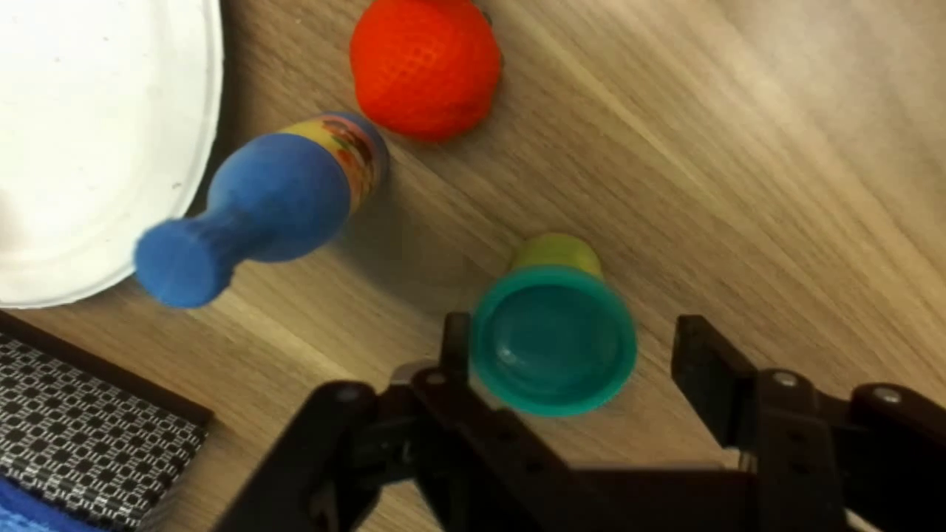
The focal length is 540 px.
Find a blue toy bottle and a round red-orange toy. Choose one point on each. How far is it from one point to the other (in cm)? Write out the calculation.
Blue toy bottle: at (297, 179), depth ≈ 13.1 cm
Round red-orange toy: at (425, 49), depth ≈ 14.6 cm
Offset in the image plane ≈ 4.8 cm
Depth offset = 14.6 - 13.1 = 1.5 cm
Distance = sqrt(offset in the image plane^2 + depth offset^2) = sqrt(4.8^2 + 1.5^2) = 5.0 cm
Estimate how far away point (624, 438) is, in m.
0.243
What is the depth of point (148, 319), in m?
0.235
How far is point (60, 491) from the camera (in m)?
0.194
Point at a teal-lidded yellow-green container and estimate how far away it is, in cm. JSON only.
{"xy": [553, 340], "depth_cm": 16.8}
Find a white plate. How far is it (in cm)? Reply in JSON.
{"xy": [109, 61], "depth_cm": 19.1}
